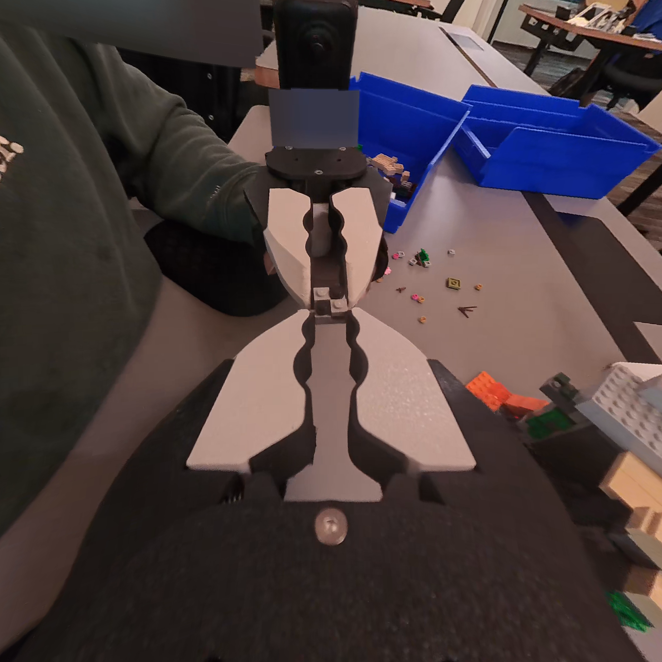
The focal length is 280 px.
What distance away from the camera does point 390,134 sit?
0.55m

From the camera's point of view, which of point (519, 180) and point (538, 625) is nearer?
point (538, 625)

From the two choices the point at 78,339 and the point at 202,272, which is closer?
the point at 78,339

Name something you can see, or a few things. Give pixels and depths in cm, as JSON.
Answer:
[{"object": "model", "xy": [609, 412], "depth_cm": 16.6}, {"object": "assembly", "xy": [331, 307], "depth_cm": 13.5}, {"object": "green sleeve", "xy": [161, 143], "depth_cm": 31.0}, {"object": "table", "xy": [501, 250], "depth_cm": 41.9}]

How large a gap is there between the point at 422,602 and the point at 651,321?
1.738ft

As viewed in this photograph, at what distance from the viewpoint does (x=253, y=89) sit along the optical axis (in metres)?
1.20

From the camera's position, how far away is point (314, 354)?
0.28m

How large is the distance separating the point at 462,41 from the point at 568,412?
1.51 m

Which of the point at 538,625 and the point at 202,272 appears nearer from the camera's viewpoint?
the point at 538,625

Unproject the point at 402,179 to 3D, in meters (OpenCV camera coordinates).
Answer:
(0.126, -0.265, 0.487)

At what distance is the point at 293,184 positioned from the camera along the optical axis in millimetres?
188

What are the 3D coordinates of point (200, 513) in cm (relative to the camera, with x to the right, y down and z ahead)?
(-2.4, 3.4, 5.1)

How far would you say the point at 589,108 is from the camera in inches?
23.26

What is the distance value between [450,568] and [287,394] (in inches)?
2.05

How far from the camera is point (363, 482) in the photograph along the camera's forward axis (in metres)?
0.22

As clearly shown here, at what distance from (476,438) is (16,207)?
0.888 feet

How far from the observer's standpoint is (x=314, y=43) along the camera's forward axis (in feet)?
0.51

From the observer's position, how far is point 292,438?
69 mm
